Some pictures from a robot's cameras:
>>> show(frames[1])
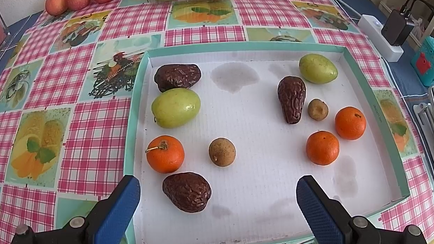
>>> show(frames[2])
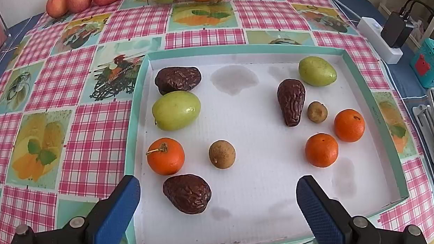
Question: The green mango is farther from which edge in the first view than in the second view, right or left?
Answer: left

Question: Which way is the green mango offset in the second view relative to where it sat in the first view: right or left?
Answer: left

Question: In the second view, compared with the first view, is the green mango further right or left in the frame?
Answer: left

